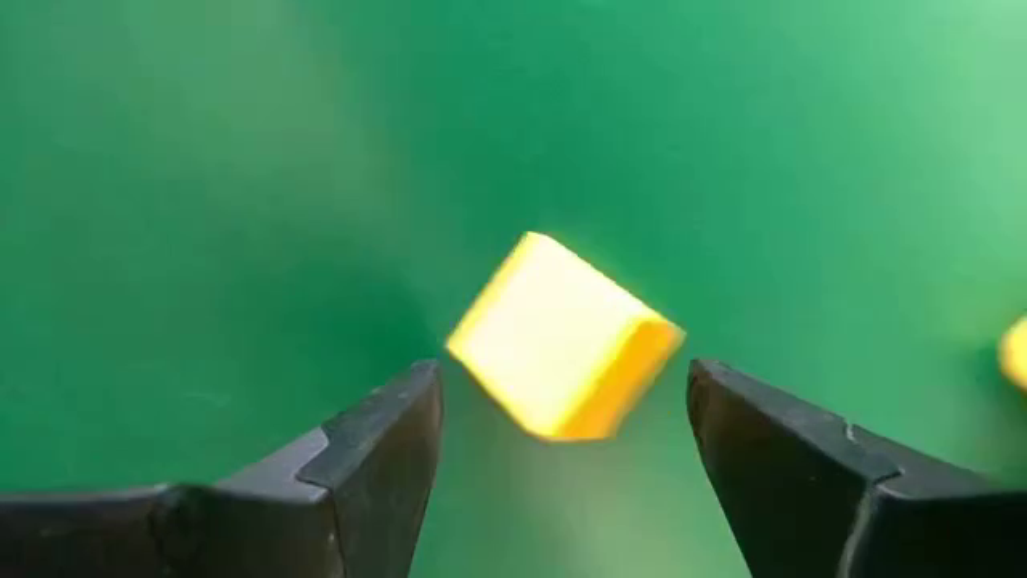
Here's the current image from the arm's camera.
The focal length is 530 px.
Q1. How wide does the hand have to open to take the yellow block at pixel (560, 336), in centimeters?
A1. The yellow block at pixel (560, 336): about 4.3 cm.

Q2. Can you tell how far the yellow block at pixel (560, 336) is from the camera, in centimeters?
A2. Around 10.0 cm.

